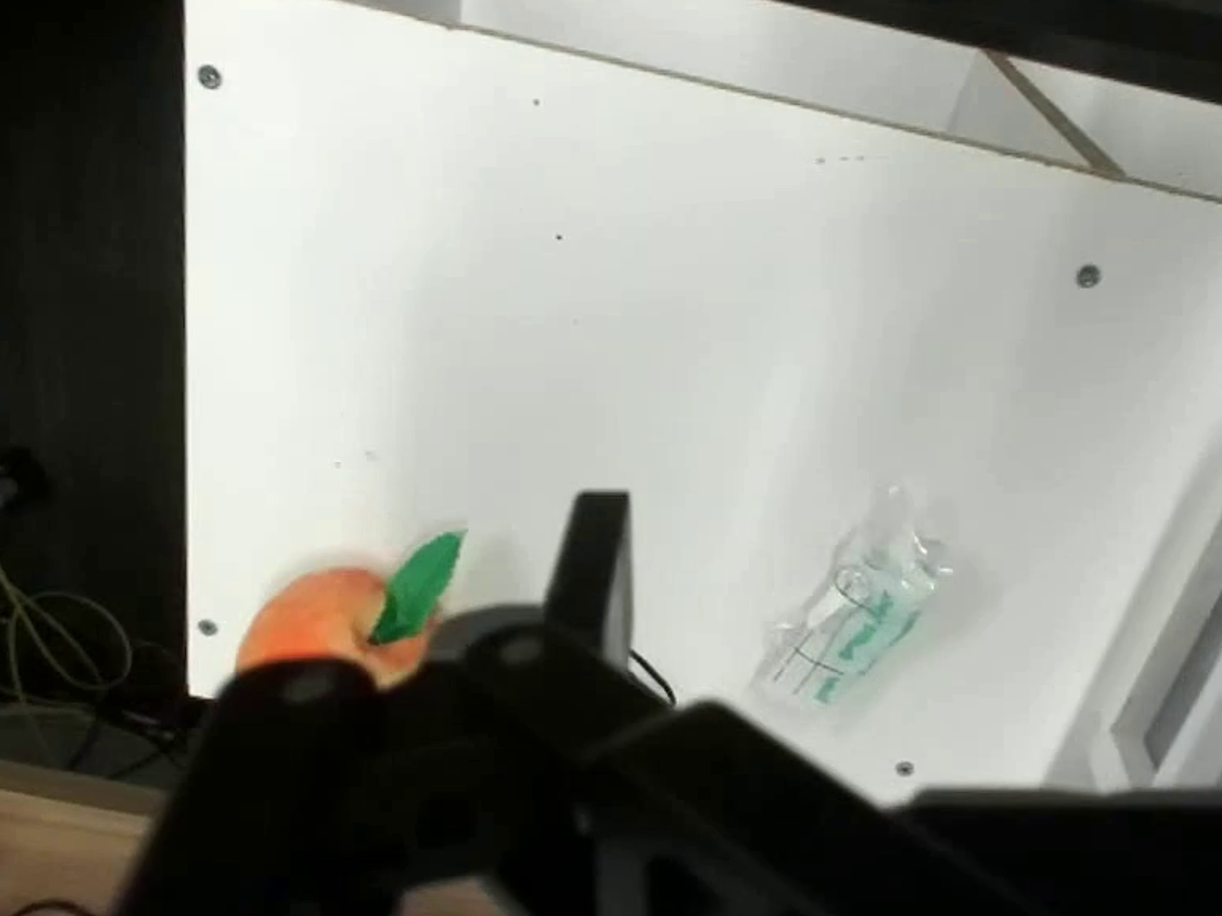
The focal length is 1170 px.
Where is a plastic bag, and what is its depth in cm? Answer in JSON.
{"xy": [861, 615], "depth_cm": 44.7}
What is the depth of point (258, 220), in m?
0.391
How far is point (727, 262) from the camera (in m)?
0.390
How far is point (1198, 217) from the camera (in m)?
0.374
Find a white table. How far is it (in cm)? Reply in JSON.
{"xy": [660, 282], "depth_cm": 39.4}
